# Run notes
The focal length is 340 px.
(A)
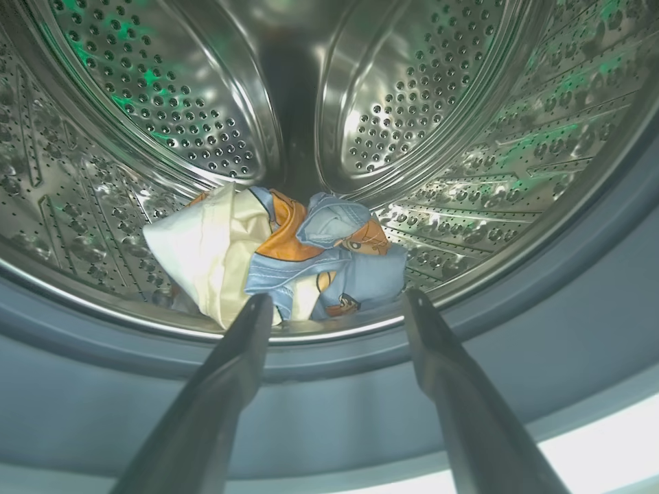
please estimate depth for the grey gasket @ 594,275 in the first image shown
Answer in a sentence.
Measured from the camera, the grey gasket @ 594,275 in the first image shown is 130 mm away.
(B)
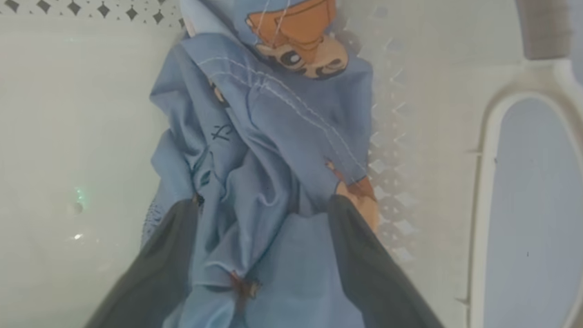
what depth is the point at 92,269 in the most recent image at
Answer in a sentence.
The distance from the camera to the point at 92,269 in the most recent image comes out to 183 mm.
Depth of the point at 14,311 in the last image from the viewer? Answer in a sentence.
The distance from the camera to the point at 14,311 in the last image is 164 mm.
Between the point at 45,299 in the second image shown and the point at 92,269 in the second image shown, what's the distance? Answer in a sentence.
The direct distance between the point at 45,299 in the second image shown and the point at 92,269 in the second image shown works out to 27 mm.
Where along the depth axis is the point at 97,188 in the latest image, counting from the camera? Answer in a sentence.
Measured from the camera, the point at 97,188 in the latest image is 180 mm away.
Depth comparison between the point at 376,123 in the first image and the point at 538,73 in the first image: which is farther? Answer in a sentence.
For the point at 376,123 in the first image versus the point at 538,73 in the first image, the deeper object is the point at 376,123 in the first image.
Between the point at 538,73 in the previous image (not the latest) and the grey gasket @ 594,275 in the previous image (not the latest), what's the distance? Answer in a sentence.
The segment joining the point at 538,73 in the previous image (not the latest) and the grey gasket @ 594,275 in the previous image (not the latest) has a length of 279 mm.
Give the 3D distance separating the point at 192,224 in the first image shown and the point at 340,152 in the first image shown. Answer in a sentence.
The direct distance between the point at 192,224 in the first image shown and the point at 340,152 in the first image shown works out to 261 mm.
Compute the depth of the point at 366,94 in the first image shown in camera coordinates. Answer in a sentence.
The camera is separated from the point at 366,94 in the first image shown by 395 mm.
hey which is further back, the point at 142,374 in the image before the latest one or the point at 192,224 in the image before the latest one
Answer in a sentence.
Depth comparison of the point at 142,374 in the image before the latest one and the point at 192,224 in the image before the latest one: the farther is the point at 192,224 in the image before the latest one.
